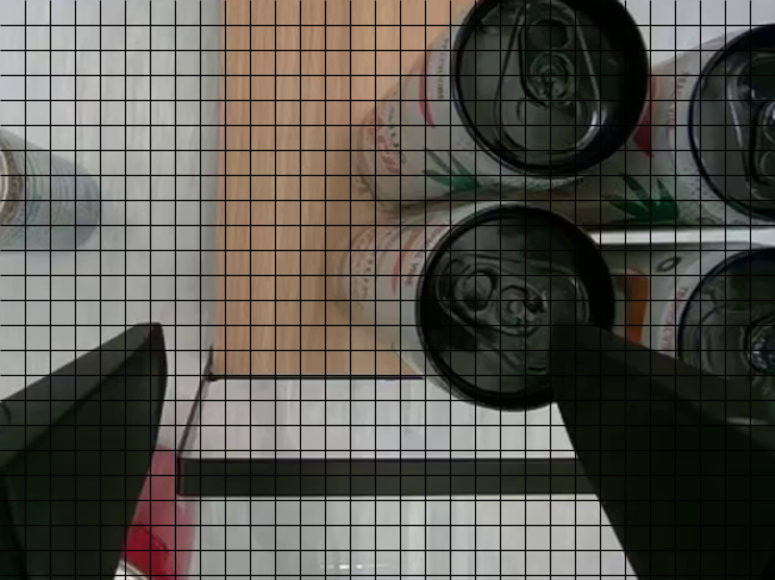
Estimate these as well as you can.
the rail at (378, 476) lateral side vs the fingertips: right
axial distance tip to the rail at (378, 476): 48 millimetres
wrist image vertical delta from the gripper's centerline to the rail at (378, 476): 65 millimetres down
